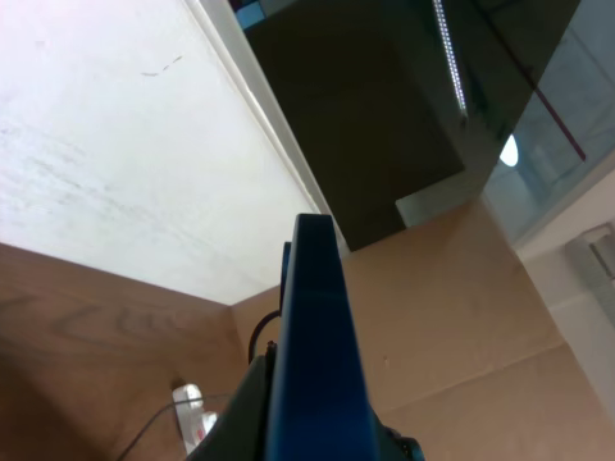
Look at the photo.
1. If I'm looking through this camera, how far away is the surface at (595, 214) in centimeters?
253.5
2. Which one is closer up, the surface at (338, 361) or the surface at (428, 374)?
surface at (338, 361)
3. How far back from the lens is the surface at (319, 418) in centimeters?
5.8
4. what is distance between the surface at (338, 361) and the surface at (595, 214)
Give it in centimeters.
302.4
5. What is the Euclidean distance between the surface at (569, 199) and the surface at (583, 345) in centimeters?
155.5
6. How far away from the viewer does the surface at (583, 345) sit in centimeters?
306.8
